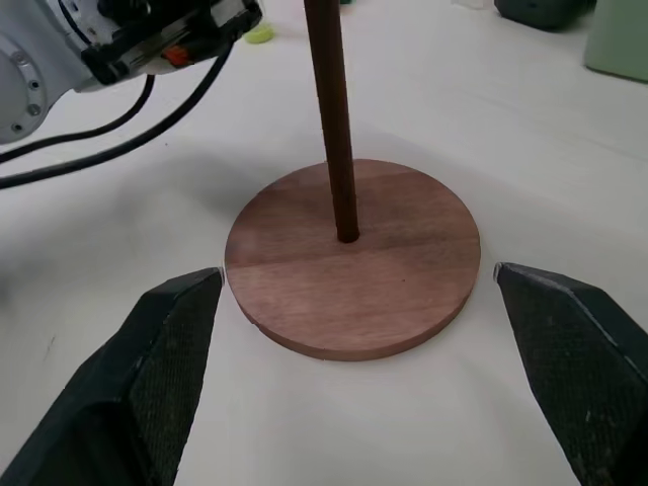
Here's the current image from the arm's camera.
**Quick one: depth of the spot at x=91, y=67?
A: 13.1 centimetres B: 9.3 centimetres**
A

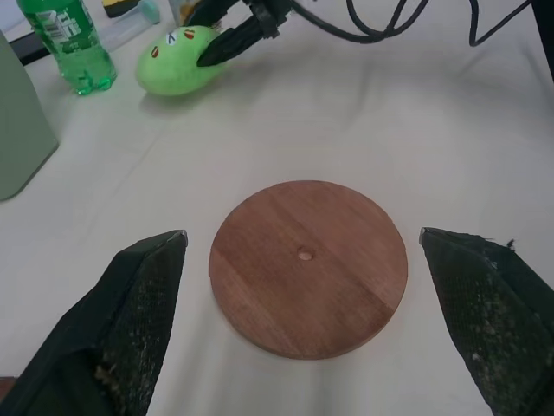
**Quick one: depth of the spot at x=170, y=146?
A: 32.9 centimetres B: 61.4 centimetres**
A

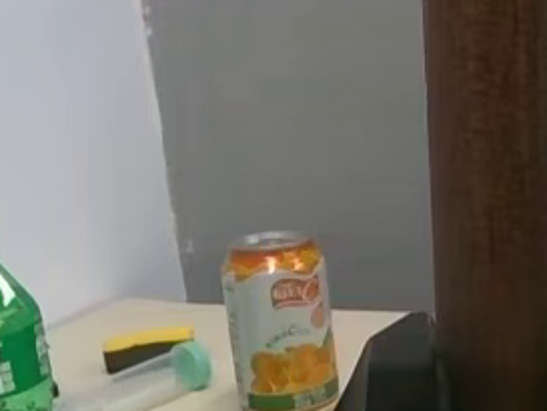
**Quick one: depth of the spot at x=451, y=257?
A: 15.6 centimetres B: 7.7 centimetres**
B

